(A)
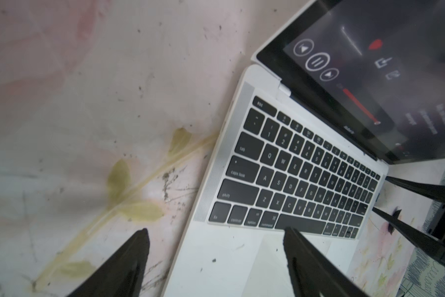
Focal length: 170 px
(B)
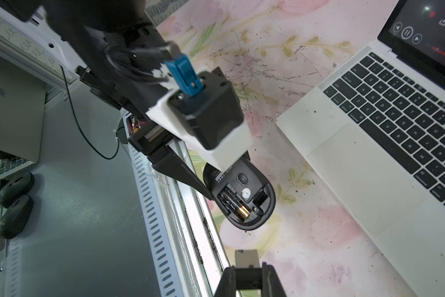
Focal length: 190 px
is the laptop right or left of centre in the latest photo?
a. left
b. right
b. right
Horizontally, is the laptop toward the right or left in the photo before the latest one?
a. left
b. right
b. right
